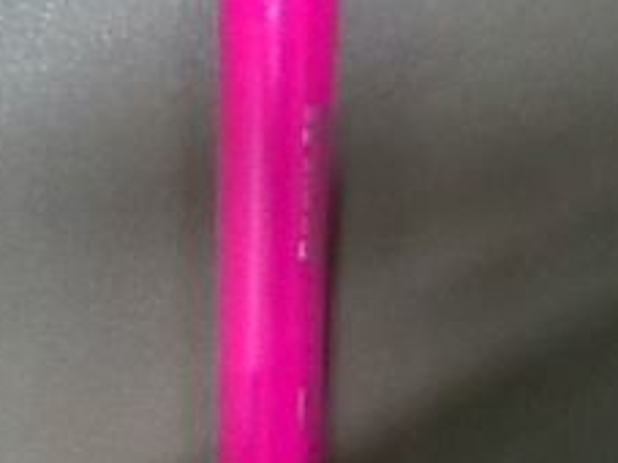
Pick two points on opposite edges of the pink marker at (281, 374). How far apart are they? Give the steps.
True size: about 1.4 cm
Edges: (219, 374), (322, 374)
Size in the image = 322 - 219 = 103 px
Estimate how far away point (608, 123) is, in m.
0.151
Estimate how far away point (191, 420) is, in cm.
15.6
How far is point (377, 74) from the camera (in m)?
0.149
